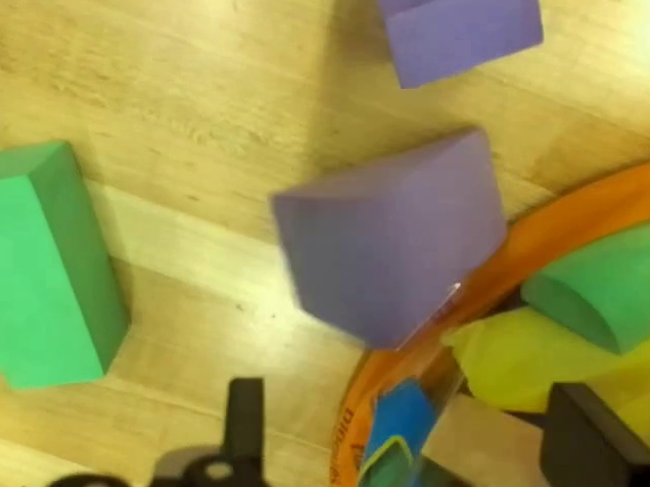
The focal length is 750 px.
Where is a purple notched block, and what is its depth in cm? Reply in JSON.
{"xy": [395, 226], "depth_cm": 21.3}
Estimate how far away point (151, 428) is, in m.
0.317
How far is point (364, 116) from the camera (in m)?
0.245
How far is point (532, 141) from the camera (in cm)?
24.4
